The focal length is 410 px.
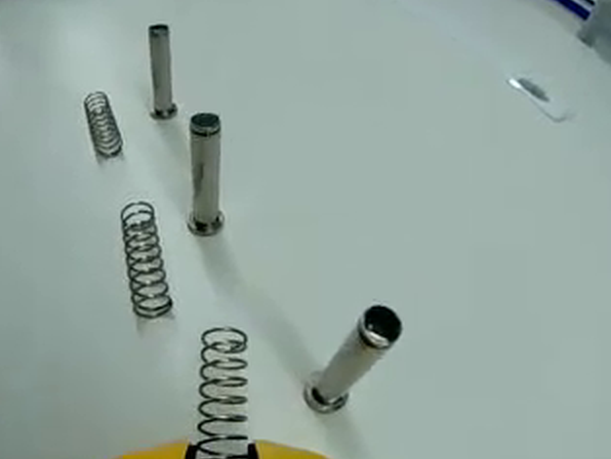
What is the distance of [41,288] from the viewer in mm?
149

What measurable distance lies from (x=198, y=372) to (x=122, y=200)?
97 millimetres

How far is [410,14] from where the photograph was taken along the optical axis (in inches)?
18.13

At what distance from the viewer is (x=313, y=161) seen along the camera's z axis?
23.2 cm

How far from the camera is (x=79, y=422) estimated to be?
11.9cm

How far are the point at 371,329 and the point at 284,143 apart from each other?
6.20 inches

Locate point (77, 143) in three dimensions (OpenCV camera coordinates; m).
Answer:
(-0.131, -0.052, 0.210)

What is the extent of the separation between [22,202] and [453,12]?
0.593 metres

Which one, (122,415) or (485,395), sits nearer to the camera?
(122,415)

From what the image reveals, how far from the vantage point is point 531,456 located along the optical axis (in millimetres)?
143

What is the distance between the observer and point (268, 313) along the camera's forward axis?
6.50 inches

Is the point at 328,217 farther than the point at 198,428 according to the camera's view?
Yes

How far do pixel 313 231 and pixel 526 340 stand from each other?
122 millimetres

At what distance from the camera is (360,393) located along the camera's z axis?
151 mm

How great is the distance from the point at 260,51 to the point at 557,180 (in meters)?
0.258

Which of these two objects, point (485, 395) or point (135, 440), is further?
point (485, 395)

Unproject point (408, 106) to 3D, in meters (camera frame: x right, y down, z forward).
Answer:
(0.080, -0.092, 0.296)

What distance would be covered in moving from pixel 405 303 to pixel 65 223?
0.164m

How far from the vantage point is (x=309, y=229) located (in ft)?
0.650

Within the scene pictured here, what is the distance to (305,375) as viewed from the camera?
15.1 cm

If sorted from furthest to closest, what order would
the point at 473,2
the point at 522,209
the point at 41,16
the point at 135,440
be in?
the point at 473,2 → the point at 41,16 → the point at 522,209 → the point at 135,440

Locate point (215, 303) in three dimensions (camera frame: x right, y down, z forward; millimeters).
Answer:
(-36, 30, 163)

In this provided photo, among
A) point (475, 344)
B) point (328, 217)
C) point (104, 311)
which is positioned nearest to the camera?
point (104, 311)
